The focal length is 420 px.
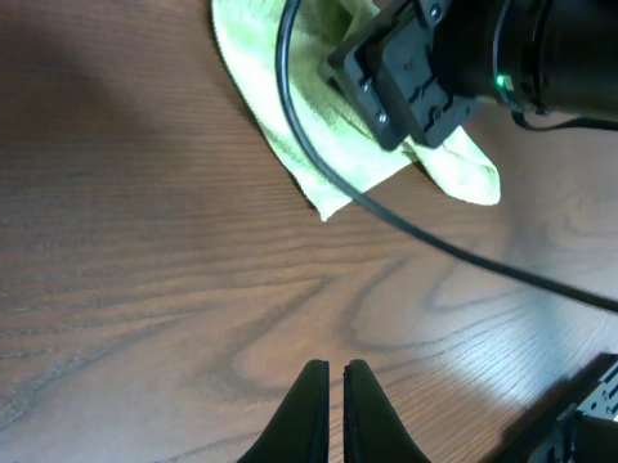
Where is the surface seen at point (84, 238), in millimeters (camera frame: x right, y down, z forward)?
(-113, 4, 216)

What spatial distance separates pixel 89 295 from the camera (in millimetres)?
214

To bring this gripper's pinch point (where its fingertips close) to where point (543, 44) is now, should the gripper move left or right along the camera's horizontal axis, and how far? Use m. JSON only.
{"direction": "right", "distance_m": 0.084}

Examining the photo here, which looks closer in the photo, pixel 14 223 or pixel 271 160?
pixel 14 223

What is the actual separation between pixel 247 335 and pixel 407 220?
0.566ft

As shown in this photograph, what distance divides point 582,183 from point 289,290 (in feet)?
1.730

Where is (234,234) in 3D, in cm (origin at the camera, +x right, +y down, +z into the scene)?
(-4.5, 0.2, 26.3)

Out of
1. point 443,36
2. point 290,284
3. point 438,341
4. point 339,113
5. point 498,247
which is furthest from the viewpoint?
point 498,247

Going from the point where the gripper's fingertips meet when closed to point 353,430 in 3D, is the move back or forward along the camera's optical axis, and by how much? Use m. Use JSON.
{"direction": "back", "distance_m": 0.028}

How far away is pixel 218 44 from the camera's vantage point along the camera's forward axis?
27.3 cm

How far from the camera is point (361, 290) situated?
316 mm

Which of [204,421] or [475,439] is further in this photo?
[475,439]

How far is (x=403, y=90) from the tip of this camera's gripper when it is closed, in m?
0.148

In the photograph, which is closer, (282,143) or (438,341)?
(282,143)

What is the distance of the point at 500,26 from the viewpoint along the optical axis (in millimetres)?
164

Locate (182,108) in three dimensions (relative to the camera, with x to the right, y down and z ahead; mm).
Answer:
(-75, -73, 254)

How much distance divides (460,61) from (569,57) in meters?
0.049

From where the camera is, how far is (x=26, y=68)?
0.692ft

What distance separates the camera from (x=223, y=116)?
10.59 inches

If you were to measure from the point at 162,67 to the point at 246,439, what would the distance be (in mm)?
226

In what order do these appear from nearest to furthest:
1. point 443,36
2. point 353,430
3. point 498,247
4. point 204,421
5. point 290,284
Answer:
point 353,430 < point 443,36 < point 204,421 < point 290,284 < point 498,247

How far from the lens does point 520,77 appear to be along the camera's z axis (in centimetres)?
16.3

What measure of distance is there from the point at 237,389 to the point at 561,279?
447mm

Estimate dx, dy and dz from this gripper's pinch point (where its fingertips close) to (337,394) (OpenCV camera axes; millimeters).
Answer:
(16, 80, 195)

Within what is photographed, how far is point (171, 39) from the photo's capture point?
0.840 ft

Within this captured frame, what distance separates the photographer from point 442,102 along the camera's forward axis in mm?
208

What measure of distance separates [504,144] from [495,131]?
21 mm
